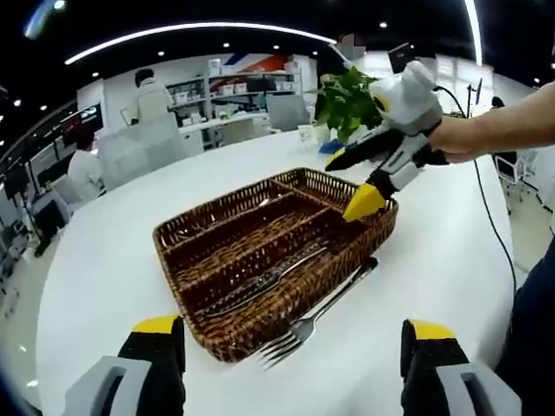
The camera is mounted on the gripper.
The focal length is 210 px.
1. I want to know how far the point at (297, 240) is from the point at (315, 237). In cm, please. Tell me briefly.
The distance from the point at (297, 240) to the point at (315, 237) is 3.7 centimetres.
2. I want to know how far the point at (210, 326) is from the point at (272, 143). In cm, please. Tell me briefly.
The distance from the point at (210, 326) to the point at (272, 143) is 119.0 centimetres.
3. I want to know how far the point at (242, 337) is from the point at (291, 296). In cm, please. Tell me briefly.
The distance from the point at (242, 337) to the point at (291, 296) is 6.6 centimetres.
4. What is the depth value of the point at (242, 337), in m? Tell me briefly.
The estimated depth of the point at (242, 337) from the camera is 0.164 metres.
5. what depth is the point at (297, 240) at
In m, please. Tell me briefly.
From where the picture was taken, the point at (297, 240) is about 0.311 metres away.
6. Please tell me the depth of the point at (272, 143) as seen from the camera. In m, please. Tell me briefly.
Looking through the camera, the point at (272, 143) is about 1.265 metres away.
